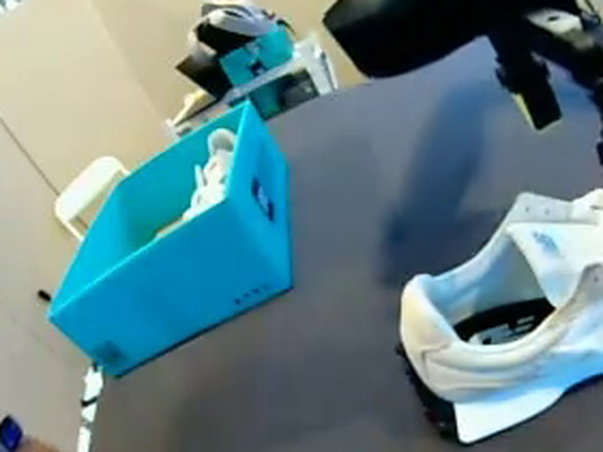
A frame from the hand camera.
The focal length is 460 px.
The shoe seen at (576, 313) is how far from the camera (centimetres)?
22.4 cm
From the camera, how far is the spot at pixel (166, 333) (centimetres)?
54.9 cm
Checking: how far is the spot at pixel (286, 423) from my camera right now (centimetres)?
38.0 cm
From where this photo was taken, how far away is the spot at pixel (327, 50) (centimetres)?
231.3 cm
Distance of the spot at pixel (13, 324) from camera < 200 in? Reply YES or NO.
YES
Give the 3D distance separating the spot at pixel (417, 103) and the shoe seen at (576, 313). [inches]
24.6 in
